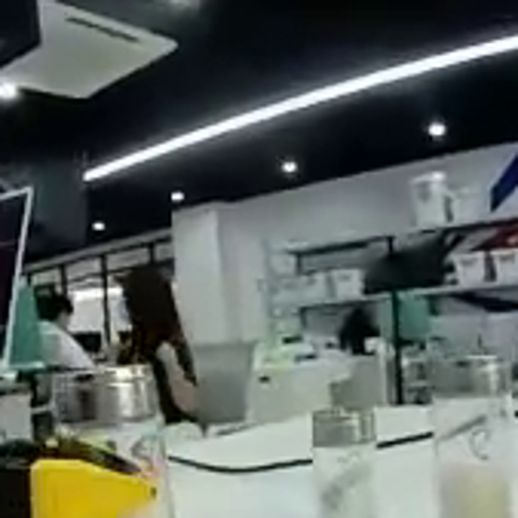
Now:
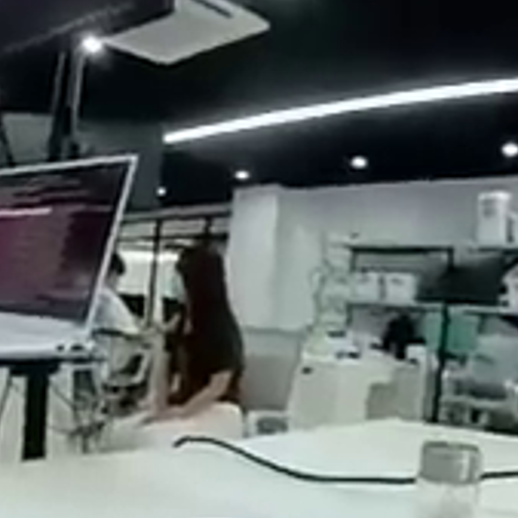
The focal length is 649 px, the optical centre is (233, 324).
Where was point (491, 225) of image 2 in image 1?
[429, 207]
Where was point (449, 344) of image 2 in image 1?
[402, 331]
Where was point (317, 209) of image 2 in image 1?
[257, 220]
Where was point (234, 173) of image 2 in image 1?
[170, 196]
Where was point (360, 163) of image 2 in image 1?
[291, 167]
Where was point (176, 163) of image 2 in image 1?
[110, 195]
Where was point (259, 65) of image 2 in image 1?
[174, 85]
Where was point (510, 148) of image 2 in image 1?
[436, 128]
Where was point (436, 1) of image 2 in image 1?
out of view
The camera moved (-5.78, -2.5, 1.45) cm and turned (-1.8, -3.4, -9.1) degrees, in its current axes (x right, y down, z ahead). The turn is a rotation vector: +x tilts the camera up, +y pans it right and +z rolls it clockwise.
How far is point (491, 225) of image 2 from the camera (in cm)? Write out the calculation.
Match in image 1: (429, 207)
Lens distortion: too large to triangulate
Estimated depth ≈ 503.8 cm
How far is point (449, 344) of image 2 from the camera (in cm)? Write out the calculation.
Match in image 1: (402, 331)
Lens distortion: too large to triangulate
Estimated depth ≈ 369.9 cm
